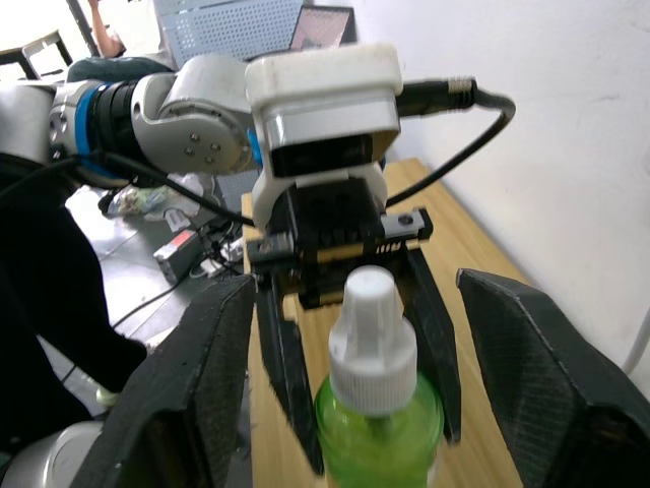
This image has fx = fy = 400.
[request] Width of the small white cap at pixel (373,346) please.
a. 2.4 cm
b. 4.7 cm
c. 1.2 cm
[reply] a. 2.4 cm
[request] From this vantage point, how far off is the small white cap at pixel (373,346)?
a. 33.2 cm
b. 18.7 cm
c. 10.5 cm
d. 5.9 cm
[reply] c. 10.5 cm
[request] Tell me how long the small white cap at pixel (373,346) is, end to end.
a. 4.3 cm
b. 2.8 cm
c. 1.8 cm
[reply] a. 4.3 cm
